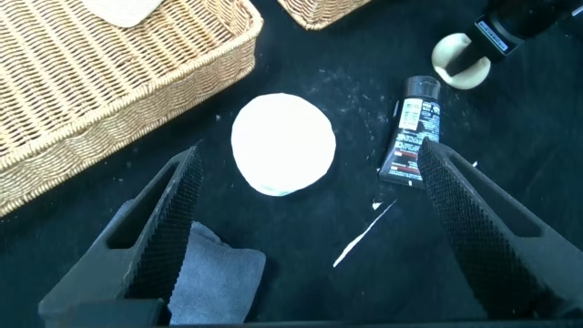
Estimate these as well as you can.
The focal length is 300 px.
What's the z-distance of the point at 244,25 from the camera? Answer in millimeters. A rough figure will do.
322 mm

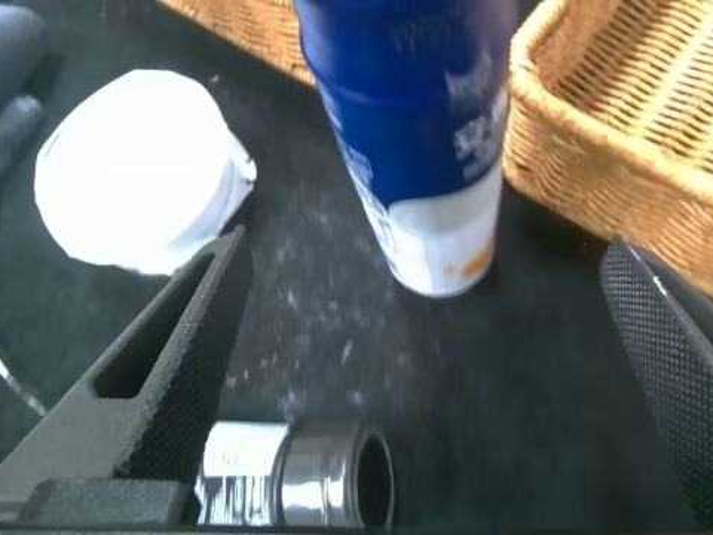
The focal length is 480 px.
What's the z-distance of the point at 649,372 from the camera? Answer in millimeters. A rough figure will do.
98 mm

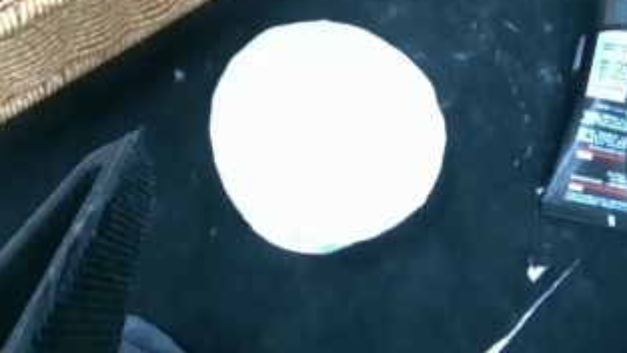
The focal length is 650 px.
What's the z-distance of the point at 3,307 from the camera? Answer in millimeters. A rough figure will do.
81 mm

